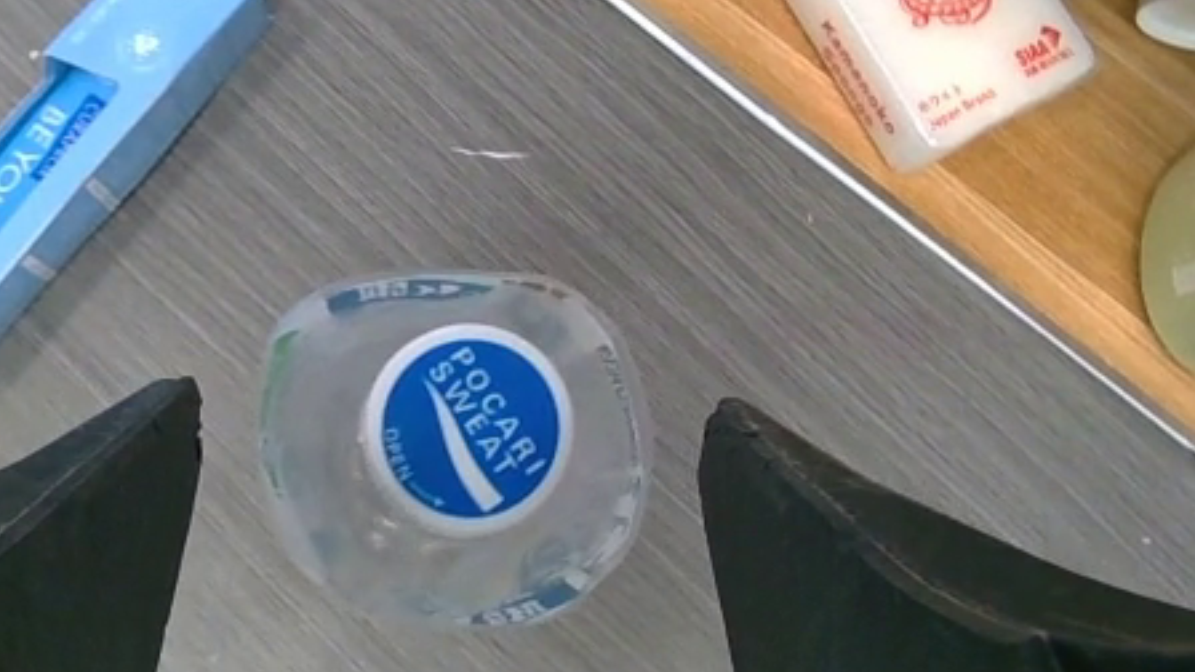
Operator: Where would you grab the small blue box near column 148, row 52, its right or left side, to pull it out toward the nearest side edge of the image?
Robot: left
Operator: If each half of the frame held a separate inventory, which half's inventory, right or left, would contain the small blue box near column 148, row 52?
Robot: left
